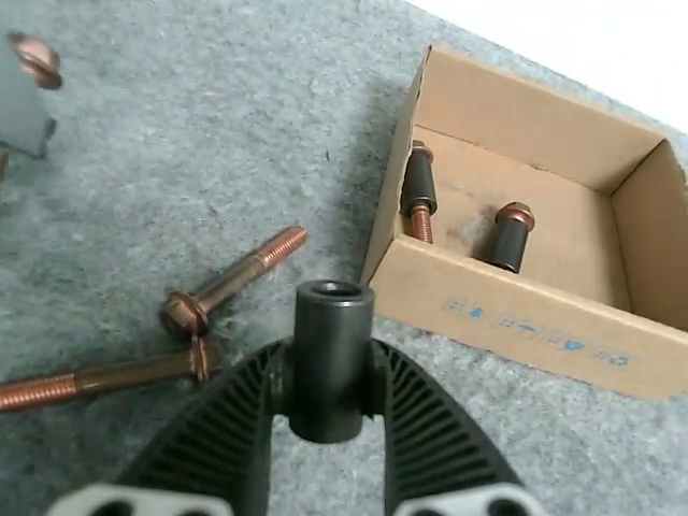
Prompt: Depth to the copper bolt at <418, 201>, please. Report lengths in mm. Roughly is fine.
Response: 245

